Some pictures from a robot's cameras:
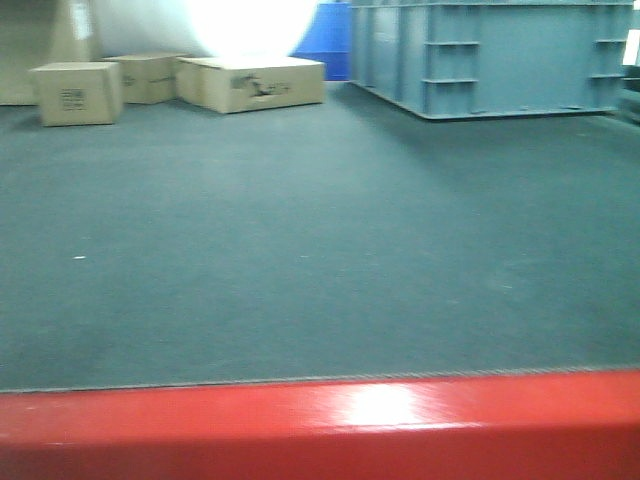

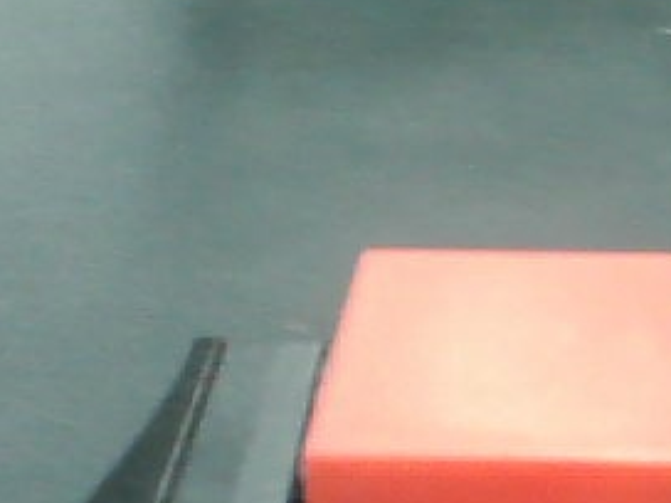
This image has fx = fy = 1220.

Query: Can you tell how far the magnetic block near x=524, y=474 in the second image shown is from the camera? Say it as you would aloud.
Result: nine centimetres
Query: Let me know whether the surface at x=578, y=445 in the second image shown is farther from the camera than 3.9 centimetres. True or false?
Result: true
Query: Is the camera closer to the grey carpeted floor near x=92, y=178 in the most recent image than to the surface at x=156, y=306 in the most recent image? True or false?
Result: false
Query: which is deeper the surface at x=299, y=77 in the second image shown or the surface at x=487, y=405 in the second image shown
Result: the surface at x=299, y=77 in the second image shown
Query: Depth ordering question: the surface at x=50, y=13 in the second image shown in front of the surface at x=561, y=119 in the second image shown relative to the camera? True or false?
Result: false
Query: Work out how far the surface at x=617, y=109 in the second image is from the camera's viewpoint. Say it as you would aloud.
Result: sixty-nine centimetres
